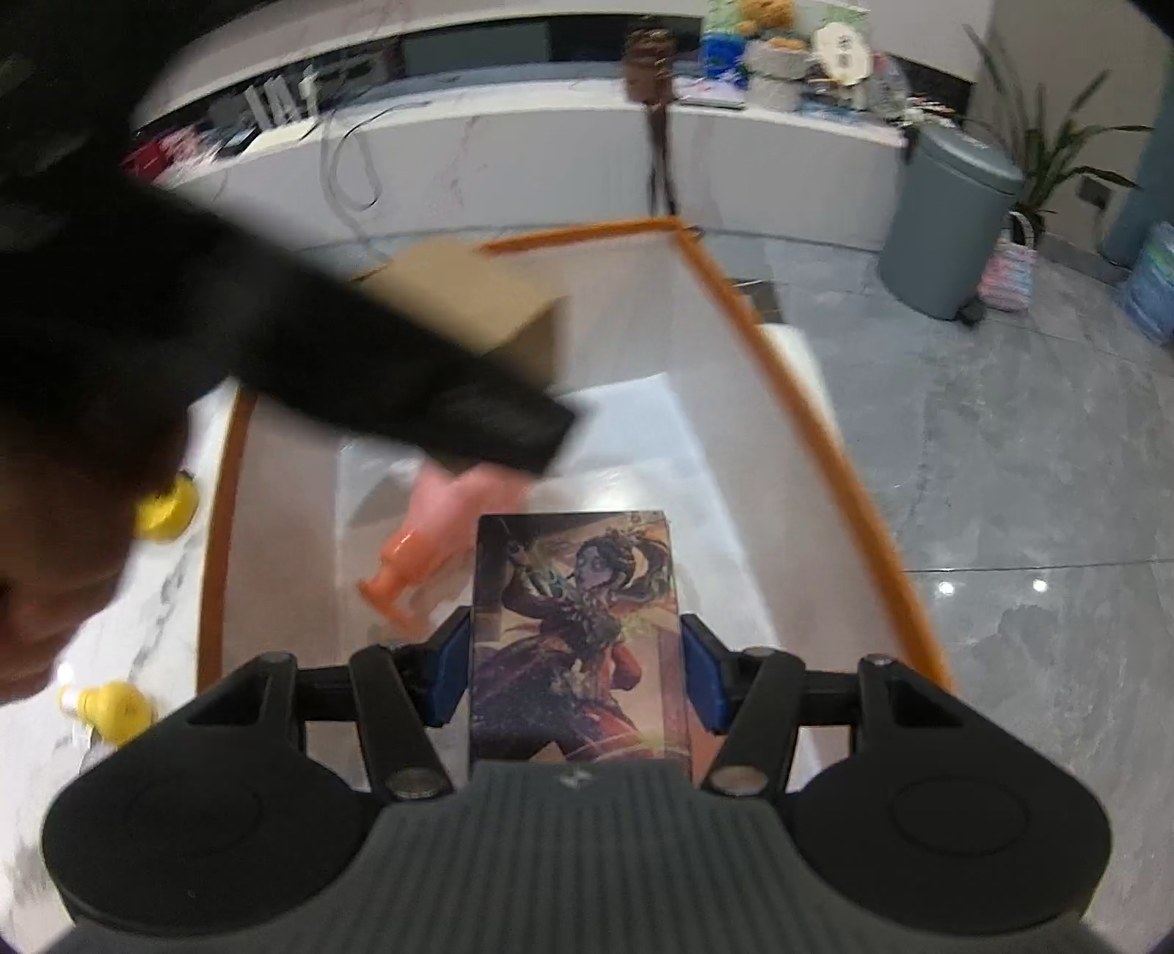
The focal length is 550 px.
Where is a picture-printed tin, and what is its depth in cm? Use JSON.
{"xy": [580, 646], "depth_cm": 12.3}
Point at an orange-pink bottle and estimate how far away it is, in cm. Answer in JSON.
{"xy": [433, 544], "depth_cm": 24.7}
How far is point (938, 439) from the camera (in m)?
0.820
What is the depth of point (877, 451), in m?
0.811
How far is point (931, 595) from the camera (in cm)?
67.2
